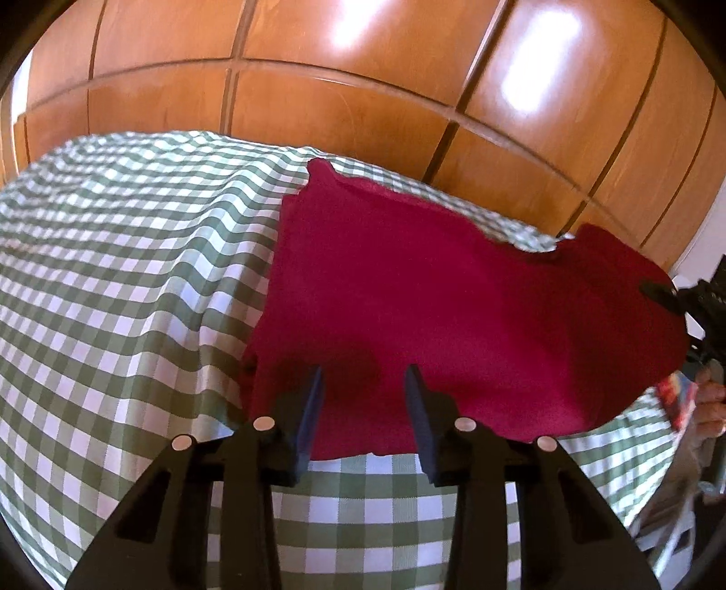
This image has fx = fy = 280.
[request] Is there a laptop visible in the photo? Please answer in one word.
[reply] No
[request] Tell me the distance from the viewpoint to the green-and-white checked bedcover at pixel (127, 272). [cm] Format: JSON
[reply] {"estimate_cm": 16.2}
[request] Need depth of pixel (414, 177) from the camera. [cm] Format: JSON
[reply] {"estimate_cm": 47.6}
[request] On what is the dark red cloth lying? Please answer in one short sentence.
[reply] The dark red cloth is lying on a green-and-white checked cover.
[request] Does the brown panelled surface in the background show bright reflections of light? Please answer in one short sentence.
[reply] Yes, the brown panelled surface shows bright reflections of light.
